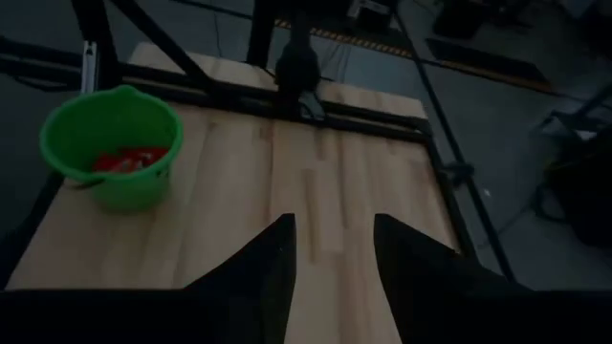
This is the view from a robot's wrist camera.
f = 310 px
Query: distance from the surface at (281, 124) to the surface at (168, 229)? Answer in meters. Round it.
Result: Approximately 0.33 meters.
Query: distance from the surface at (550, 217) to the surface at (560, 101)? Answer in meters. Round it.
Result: Approximately 1.89 meters.
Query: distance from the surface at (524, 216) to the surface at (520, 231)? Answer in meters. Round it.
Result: Approximately 0.15 meters.
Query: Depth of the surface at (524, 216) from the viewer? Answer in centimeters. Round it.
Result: Approximately 201 centimeters.
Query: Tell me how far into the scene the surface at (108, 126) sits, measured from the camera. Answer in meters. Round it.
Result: Approximately 0.47 meters.
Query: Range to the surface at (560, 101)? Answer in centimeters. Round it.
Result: Approximately 323 centimeters.
